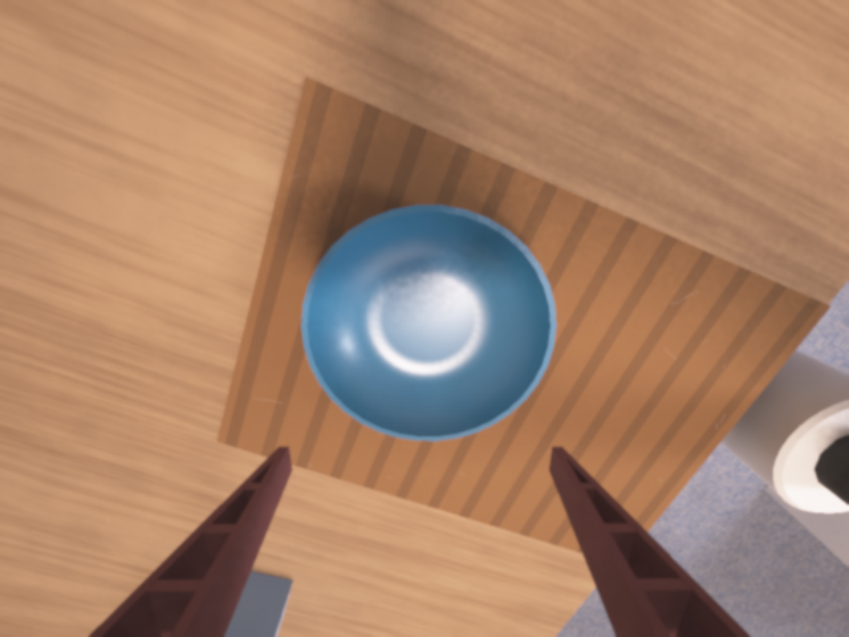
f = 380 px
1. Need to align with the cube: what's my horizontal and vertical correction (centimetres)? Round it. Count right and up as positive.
[-12, -22]
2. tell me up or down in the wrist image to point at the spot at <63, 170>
up
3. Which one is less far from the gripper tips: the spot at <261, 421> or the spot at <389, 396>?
spot at <389, 396>
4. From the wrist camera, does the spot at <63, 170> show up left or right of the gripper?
left
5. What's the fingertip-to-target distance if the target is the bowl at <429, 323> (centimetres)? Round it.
12
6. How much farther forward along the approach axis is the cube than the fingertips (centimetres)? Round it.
11
